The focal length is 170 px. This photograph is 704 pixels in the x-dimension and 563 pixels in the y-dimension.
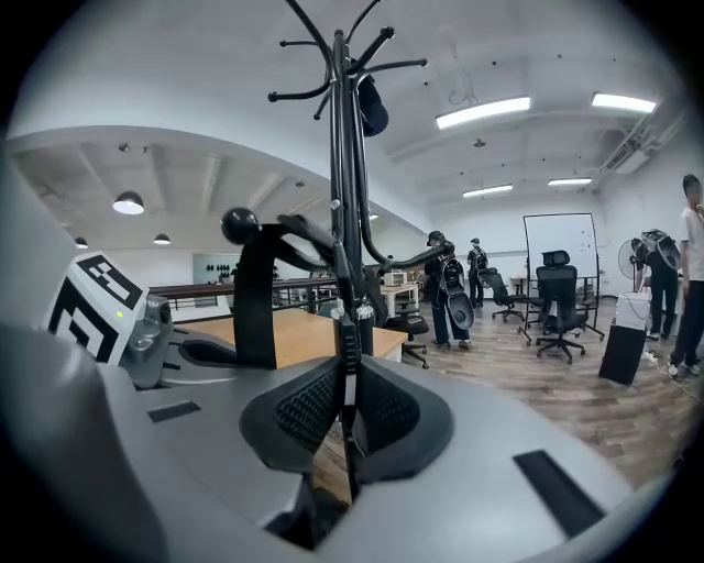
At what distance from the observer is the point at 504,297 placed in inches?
107.64

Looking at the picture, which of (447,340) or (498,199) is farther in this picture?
(498,199)

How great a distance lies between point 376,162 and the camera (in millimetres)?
2664

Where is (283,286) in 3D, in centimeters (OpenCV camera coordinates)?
(-61.9, 6.8, 140.7)

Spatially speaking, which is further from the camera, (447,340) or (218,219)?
(218,219)

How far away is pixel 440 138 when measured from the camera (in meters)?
2.286

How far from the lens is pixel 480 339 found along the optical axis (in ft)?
6.697

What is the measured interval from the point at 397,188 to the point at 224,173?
3.926m

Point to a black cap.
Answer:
(373, 105)

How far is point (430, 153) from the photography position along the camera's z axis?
2751mm

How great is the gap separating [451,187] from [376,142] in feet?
8.644

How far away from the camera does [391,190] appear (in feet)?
9.764

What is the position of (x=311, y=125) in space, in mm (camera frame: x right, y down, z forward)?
(-512, -1902, 1598)

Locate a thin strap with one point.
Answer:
(345,352)

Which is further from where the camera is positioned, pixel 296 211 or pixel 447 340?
pixel 296 211

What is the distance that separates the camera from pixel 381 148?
2.780 metres

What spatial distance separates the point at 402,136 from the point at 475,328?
12.242ft

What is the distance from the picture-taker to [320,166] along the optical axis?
1683 mm

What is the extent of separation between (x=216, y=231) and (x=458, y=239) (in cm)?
780.0
